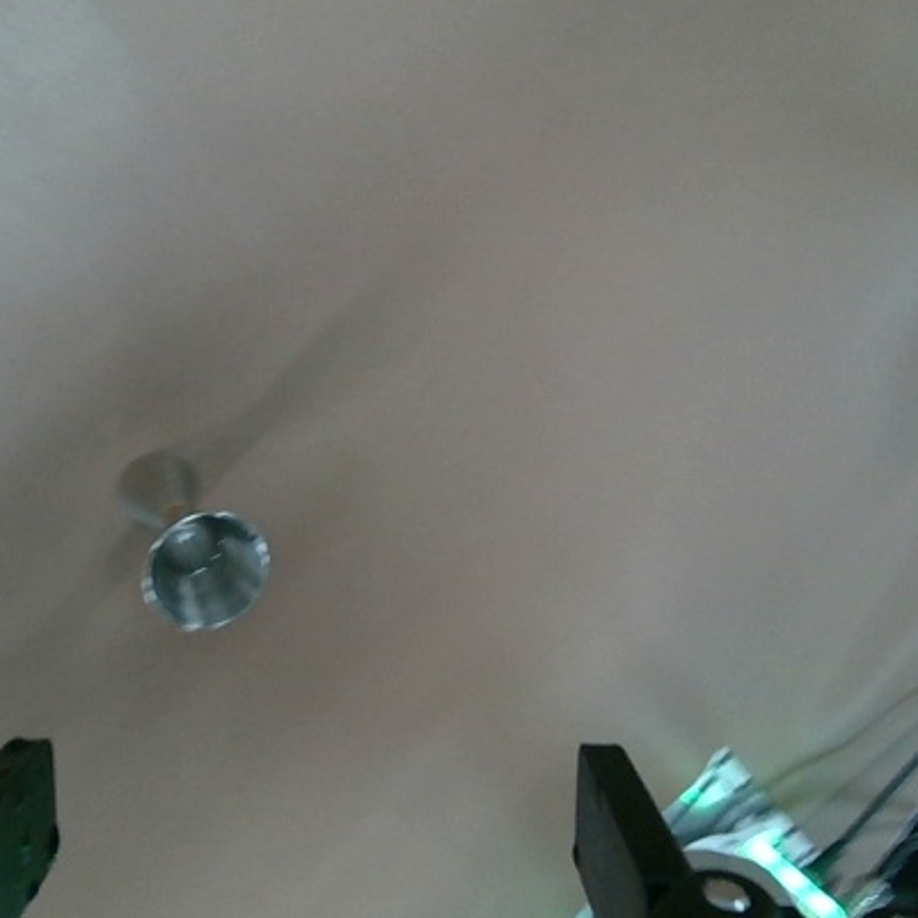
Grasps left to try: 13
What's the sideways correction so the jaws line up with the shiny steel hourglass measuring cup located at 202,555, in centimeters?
5.9 cm left
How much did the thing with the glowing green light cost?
The photo doesn't show what it cost, so I can't tell.
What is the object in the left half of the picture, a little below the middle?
a shiny metal cup
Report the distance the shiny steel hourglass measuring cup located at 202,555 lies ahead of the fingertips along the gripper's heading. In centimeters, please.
19.2 cm
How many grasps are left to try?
13 grasps
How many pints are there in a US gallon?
8 pints
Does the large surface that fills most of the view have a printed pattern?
No, it looks plain, with only soft shadows and lighter patches on it.
